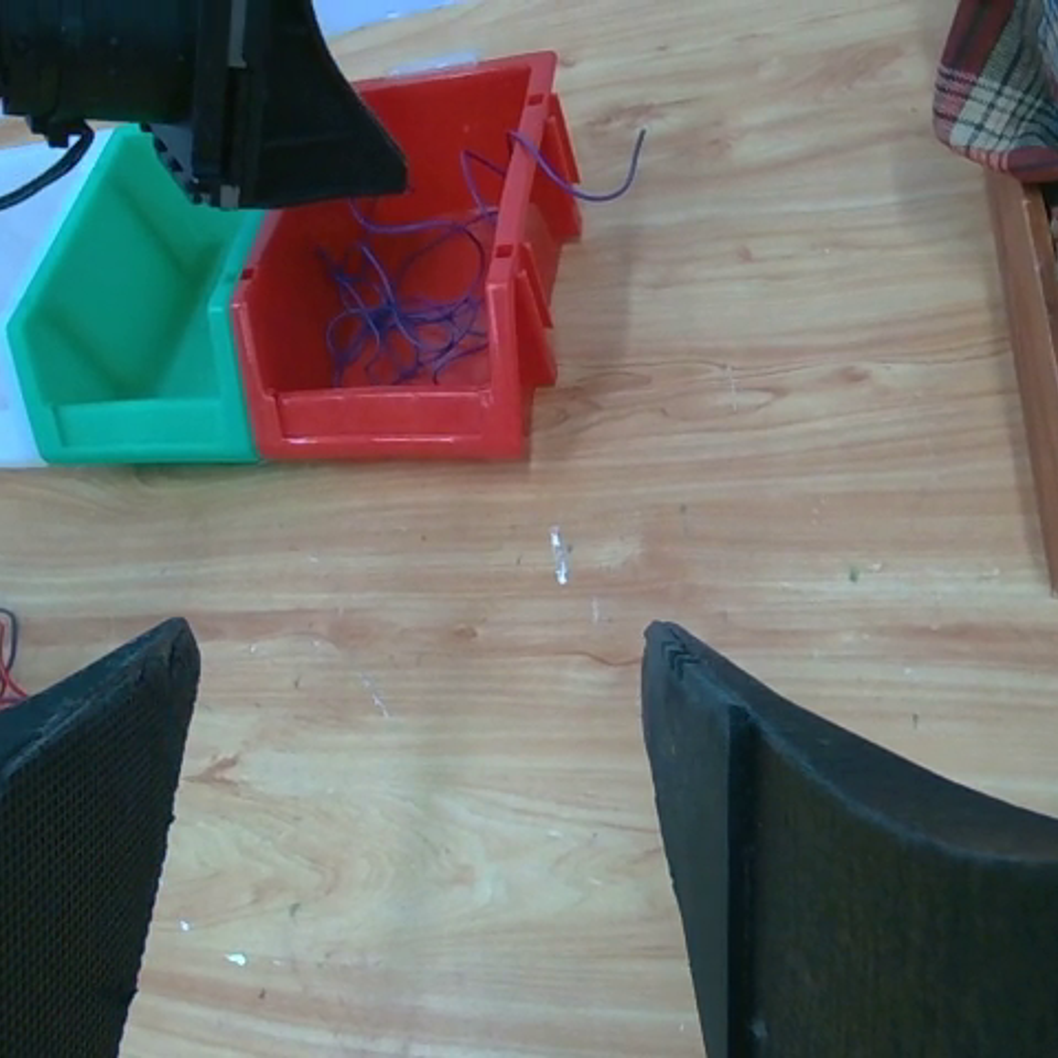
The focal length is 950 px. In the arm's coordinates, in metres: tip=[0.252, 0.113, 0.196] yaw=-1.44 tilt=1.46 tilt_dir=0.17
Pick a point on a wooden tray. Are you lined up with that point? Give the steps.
Wooden tray: at (1037, 397)
Spot straight below the gripper: (625, 901)
Gap right in the image ≈ 0.158 m
Gap up in the image ≈ 0.147 m
Image right, in the arm's axes = (cos(yaw), sin(yaw)) = (cos(-1.44), sin(-1.44)) = (0.130, -0.991)
Image up, in the arm's axes = (-sin(yaw), cos(yaw)) = (0.991, 0.130)
Move = gap right · image right + gap up · image up = 0.158 · (0.130, -0.991) + 0.147 · (0.991, 0.130) = (0.166, -0.137) m
Target = tip + move = (0.252, 0.113) + (0.166, -0.137) = (0.418, -0.024) m
Distance to move = √(0.166² + (-0.137)²) = 0.215 m
Lined up (within 0.02 m)? 0.215 ≥ 0.02, so no
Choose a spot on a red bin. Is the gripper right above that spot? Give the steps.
Red bin: at (382, 422)
Spot straight below the gripper: (625, 901)
Gap right in the image ≈ -0.076 m
Gap up in the image ≈ 0.182 m
Image right, in the arm's axes = (cos(yaw), sin(yaw)) = (cos(-1.44), sin(-1.44)) = (0.130, -0.991)
Image up, in the arm's axes = (-sin(yaw), cos(yaw)) = (0.991, 0.130)
Move = gap right · image right + gap up · image up = -0.076 · (0.130, -0.991) + 0.182 · (0.991, 0.130) = (0.170, 0.099) m
Target = tip + move = (0.252, 0.113) + (0.170, 0.099) = (0.422, 0.212) m
Distance to move = √(0.170² + 0.099²) = 0.197 m
Lined up (within 0.02 m)? 0.197 ≥ 0.02, so no
